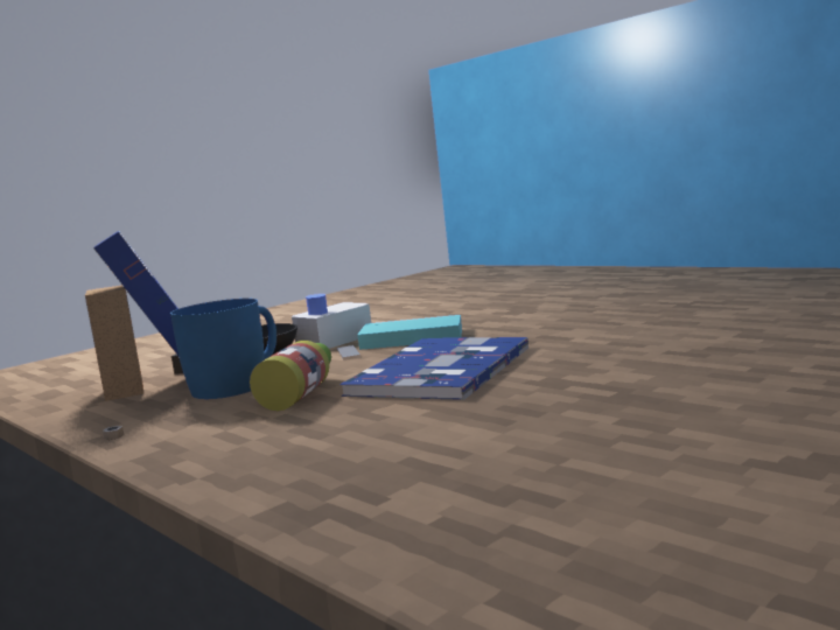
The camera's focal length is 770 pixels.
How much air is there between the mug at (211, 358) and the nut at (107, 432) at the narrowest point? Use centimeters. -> About 11 centimeters
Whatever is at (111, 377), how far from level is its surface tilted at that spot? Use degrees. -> About 90°
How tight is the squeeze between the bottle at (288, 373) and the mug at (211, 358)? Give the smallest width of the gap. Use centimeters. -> About 3 centimeters
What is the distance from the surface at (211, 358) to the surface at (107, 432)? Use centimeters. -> About 14 centimeters
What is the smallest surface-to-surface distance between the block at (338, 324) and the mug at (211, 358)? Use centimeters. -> About 9 centimeters
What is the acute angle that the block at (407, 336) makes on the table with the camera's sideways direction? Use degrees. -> About 5°
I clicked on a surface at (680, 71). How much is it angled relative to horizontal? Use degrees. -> About 90°
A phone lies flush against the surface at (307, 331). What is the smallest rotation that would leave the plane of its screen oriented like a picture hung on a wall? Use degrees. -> About 0°
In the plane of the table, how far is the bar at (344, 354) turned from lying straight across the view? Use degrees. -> About 77°
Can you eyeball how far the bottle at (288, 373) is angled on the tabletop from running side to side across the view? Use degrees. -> About 75°
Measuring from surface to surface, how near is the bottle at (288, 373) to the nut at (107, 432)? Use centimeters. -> About 13 centimeters
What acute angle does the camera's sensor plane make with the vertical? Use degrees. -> About 10°
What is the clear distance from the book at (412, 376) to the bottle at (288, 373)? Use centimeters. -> About 3 centimeters
